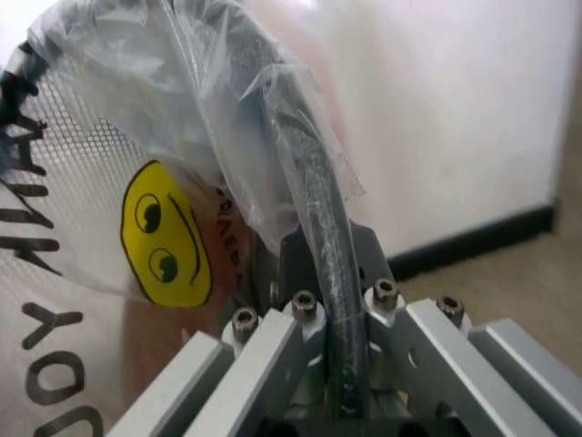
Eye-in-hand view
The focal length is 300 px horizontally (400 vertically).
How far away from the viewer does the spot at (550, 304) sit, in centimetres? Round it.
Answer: About 44 cm
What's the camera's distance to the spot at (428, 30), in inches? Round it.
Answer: About 16 in
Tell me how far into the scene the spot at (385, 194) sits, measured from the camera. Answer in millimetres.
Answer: About 495 mm
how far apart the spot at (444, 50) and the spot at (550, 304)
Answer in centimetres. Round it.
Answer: About 33 cm
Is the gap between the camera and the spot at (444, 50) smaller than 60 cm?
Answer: Yes
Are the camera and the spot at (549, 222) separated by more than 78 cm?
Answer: No
